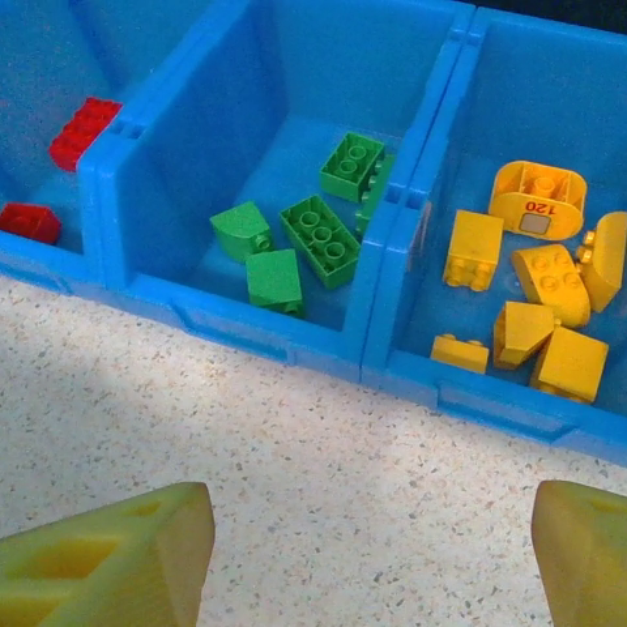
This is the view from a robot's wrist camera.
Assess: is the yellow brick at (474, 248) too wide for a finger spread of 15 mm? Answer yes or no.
Yes
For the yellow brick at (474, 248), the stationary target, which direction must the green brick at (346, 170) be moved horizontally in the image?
right
